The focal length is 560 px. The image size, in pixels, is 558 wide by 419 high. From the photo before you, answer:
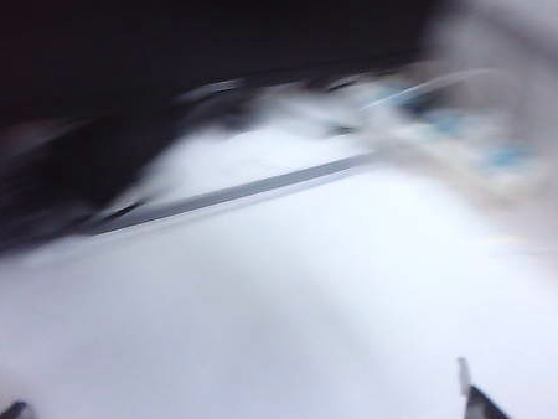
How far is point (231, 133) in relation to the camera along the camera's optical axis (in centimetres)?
57.4

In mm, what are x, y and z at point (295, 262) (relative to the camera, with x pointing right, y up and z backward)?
(14, -43, -463)

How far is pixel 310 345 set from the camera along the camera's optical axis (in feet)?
1.328

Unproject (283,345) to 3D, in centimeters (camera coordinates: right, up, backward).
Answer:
(0.3, -9.5, -40.0)

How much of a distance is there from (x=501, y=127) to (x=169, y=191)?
468mm

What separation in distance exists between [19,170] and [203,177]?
0.495 ft

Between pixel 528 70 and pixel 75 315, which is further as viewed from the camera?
pixel 528 70

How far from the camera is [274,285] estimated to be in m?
0.439

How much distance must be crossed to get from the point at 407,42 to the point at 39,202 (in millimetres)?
370

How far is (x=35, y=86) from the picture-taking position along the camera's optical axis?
0.370 m

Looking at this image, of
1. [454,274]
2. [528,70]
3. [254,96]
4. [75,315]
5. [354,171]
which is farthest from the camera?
[528,70]

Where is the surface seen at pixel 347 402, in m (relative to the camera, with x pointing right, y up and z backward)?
(0.046, -0.128, -0.378)

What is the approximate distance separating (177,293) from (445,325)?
0.687ft

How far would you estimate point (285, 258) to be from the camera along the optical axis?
0.463 m

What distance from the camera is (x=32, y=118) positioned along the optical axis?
38.5 cm

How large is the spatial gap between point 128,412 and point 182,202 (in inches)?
7.29

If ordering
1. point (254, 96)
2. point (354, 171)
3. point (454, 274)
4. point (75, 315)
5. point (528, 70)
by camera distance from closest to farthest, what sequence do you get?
point (75, 315) → point (454, 274) → point (354, 171) → point (254, 96) → point (528, 70)

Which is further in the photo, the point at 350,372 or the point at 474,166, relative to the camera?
the point at 474,166

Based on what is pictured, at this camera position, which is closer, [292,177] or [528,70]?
[292,177]

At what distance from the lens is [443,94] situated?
0.757m

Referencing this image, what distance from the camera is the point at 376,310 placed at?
1.448 feet

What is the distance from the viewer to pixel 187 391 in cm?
36.1

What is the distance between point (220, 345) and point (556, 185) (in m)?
0.530
